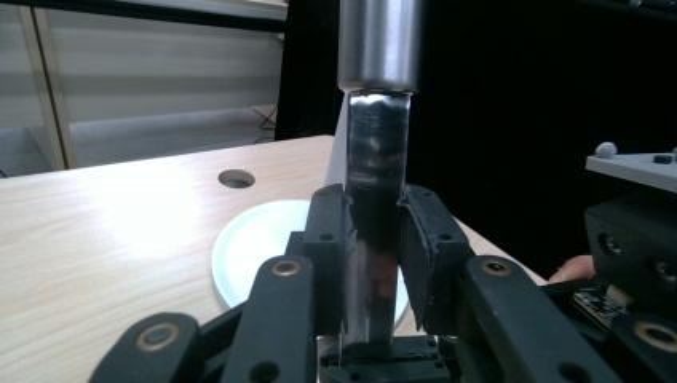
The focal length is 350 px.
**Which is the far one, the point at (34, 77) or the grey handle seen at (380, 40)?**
point at (34, 77)

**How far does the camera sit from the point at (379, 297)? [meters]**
0.11

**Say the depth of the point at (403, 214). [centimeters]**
10

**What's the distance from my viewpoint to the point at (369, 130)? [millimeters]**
99

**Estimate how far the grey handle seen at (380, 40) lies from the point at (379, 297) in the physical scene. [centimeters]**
7

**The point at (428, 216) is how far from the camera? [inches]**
4

